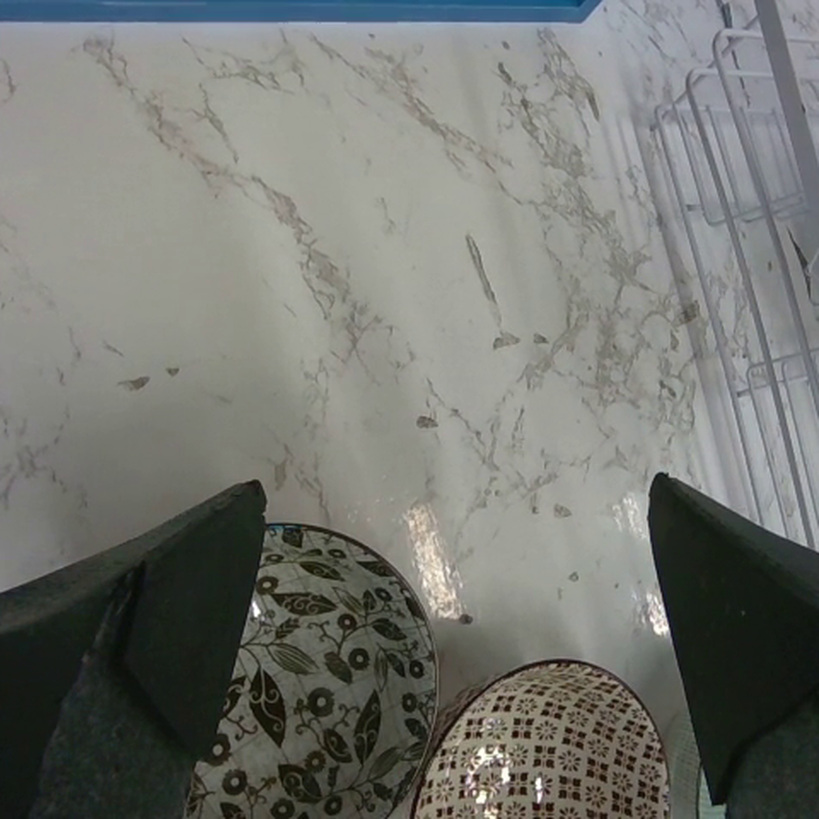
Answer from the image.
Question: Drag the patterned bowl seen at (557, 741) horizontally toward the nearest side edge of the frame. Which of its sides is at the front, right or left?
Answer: right

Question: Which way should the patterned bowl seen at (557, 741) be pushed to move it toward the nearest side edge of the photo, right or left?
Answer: right

